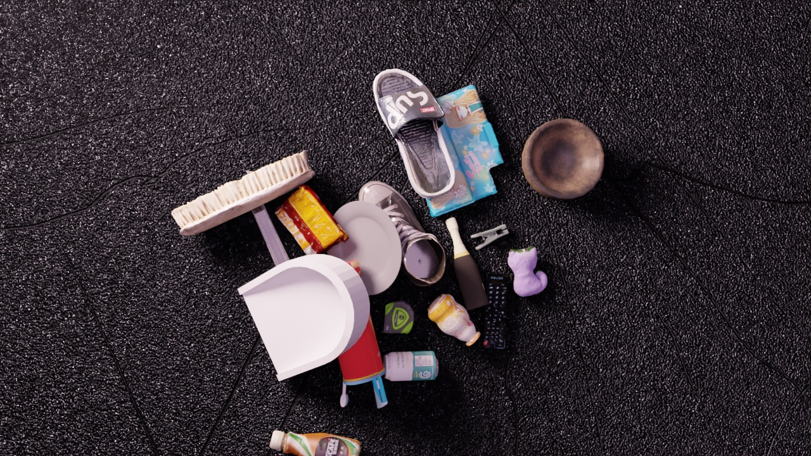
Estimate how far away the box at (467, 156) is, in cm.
116.5
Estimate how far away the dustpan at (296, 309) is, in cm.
102.8
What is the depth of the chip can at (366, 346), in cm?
107.0
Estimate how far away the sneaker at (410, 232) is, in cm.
110.1
